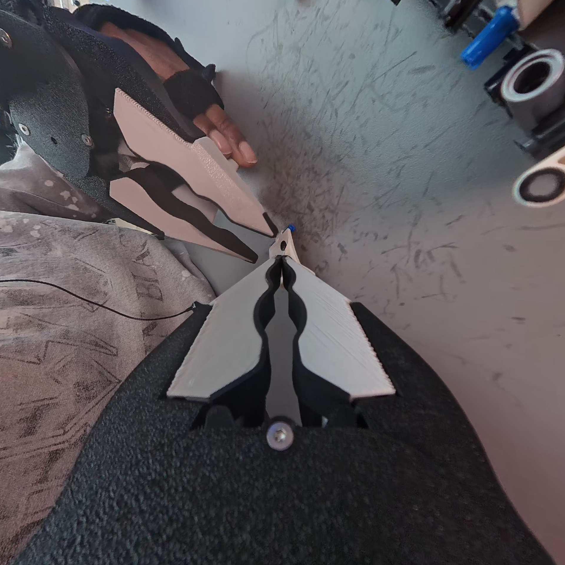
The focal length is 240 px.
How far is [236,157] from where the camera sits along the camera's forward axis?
0.167 m

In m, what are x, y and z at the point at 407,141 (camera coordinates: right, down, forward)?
(0.059, -0.066, 0.111)

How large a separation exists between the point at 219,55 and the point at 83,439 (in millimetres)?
326

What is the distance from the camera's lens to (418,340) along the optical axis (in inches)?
4.84

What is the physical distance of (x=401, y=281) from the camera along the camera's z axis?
0.124m

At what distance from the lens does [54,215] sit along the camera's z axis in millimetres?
307

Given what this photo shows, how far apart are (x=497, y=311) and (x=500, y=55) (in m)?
0.095

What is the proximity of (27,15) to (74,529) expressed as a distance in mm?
190

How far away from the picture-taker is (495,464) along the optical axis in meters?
0.108

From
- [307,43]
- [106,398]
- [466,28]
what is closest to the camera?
[466,28]

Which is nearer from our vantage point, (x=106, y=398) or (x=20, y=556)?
(x=20, y=556)

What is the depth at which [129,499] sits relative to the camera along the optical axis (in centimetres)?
4.3

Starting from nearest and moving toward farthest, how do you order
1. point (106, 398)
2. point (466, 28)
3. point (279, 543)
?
point (279, 543), point (466, 28), point (106, 398)

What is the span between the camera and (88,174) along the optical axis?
145 mm

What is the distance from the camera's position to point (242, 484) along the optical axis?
0.147 feet

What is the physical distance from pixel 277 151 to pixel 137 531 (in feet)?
0.624

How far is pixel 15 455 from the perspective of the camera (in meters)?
0.164

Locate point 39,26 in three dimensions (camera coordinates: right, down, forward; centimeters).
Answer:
(-10.7, -11.3, 10.5)

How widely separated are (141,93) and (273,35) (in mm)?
105

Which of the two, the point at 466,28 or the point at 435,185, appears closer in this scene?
the point at 466,28

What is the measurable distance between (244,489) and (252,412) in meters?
0.201

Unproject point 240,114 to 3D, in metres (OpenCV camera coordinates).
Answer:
(-0.034, -0.136, 0.193)

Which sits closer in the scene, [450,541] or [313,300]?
[450,541]
